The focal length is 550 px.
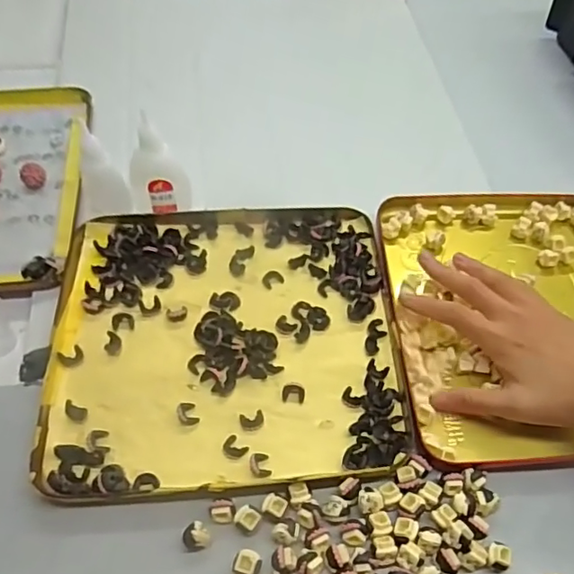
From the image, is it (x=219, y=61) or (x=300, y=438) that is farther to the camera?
(x=219, y=61)

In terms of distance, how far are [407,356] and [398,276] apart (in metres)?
0.09

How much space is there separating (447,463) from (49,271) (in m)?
0.33

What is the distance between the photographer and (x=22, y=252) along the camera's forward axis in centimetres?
48.3

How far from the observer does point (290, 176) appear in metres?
0.56

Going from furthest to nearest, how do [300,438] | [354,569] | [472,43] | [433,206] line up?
[472,43], [433,206], [300,438], [354,569]

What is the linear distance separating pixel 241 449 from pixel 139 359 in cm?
10.7

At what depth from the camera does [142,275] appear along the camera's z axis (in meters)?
0.46

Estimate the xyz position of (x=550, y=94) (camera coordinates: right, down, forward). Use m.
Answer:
(0.302, -0.212, 0.655)

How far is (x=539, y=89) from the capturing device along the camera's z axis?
0.66 metres

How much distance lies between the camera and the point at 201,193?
0.53m

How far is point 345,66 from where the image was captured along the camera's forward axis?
66.9 centimetres

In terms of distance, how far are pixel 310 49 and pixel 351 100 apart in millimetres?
101

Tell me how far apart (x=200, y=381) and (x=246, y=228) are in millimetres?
150

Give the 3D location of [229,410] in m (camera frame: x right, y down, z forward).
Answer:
(-0.039, 0.087, 0.378)

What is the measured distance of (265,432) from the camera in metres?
0.37

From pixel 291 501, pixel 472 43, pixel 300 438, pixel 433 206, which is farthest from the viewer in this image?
pixel 472 43

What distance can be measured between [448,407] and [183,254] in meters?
0.24

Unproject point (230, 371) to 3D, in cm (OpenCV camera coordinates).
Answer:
(-3.9, 6.2, 39.4)

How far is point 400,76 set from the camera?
65.7 centimetres

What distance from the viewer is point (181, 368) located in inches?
15.90

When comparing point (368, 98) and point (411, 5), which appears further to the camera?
point (411, 5)

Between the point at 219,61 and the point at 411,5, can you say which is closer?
the point at 219,61
